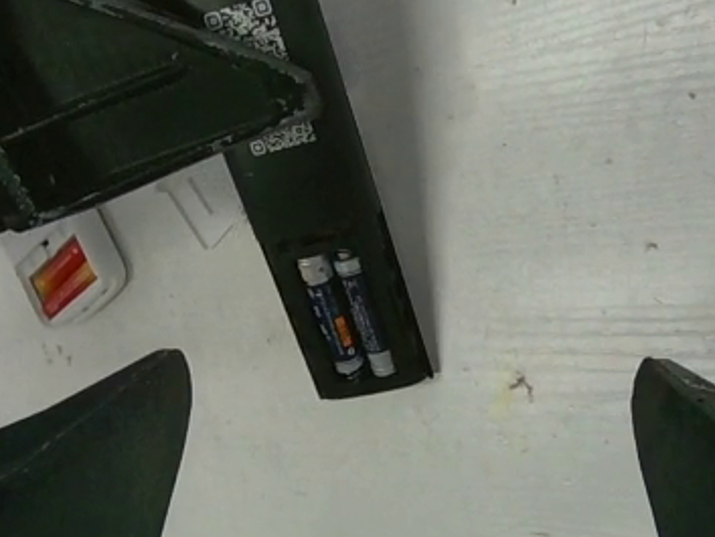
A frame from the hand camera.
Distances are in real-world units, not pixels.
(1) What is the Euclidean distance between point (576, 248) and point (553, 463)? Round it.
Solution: approx. 3 in
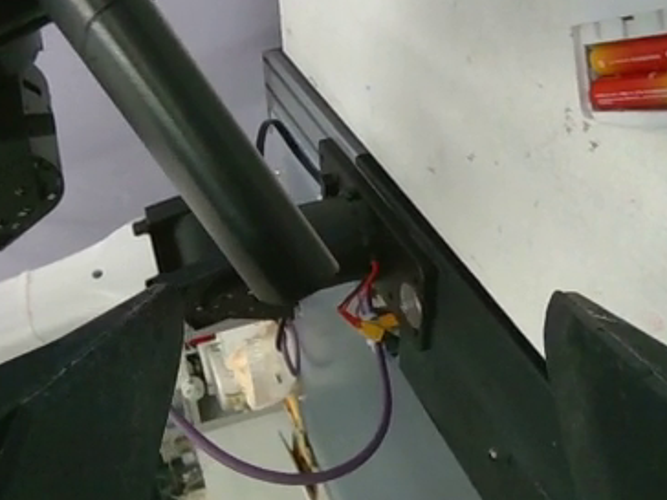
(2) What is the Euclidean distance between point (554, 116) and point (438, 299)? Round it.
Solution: approx. 7 in
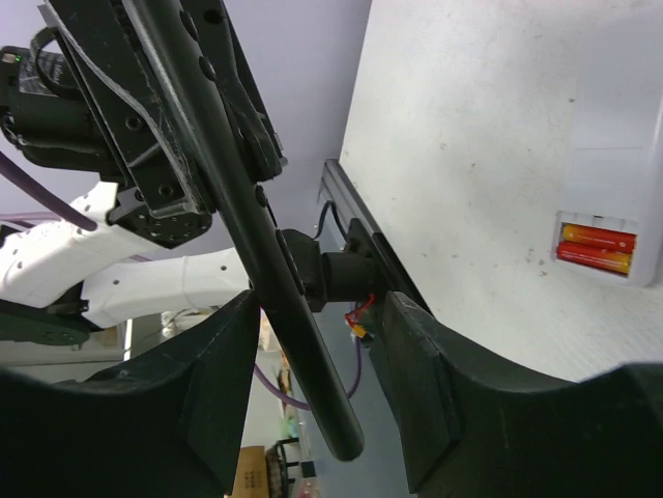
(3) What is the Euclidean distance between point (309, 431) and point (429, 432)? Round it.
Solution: approx. 32 in
